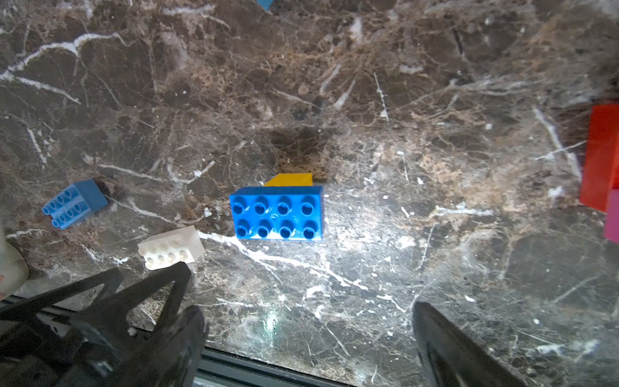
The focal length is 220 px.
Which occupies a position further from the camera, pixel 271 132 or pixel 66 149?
pixel 66 149

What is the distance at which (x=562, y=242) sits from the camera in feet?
0.555

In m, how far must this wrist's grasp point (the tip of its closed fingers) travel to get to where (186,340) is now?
0.049

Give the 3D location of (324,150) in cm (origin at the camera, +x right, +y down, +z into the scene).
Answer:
(1.4, -3.3, 18.6)

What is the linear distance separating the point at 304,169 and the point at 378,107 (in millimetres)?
77

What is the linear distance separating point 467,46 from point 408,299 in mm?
200

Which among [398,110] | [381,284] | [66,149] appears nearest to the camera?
[398,110]

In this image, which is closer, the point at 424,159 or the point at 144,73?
the point at 424,159

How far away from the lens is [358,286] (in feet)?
0.717

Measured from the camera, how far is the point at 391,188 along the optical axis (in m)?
0.184

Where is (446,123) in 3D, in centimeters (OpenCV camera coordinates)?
(10.3, -4.8, 16.2)

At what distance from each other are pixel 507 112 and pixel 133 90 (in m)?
0.314

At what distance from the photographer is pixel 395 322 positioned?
223 mm

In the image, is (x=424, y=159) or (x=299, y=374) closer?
(x=424, y=159)

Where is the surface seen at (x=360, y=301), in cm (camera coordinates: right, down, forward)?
(5.3, 10.5, 22.4)

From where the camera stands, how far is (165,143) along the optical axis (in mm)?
216

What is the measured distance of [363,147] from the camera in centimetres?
17.9

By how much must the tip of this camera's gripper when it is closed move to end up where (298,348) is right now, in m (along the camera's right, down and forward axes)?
(-0.013, 0.126, 0.167)

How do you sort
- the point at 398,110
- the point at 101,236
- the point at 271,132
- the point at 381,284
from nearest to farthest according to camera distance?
the point at 398,110 → the point at 271,132 → the point at 381,284 → the point at 101,236

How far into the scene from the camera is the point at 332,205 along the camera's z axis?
0.199 metres

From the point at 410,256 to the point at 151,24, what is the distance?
11.64 inches

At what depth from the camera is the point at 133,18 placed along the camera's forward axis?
187 millimetres

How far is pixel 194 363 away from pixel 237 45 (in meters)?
0.197

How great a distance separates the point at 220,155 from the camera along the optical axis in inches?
8.18

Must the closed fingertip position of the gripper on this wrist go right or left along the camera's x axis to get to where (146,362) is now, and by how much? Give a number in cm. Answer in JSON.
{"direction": "left", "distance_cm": 4.9}

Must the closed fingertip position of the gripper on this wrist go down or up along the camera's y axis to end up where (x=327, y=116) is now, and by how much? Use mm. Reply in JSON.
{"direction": "up", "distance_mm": 109}

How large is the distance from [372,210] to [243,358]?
0.846ft
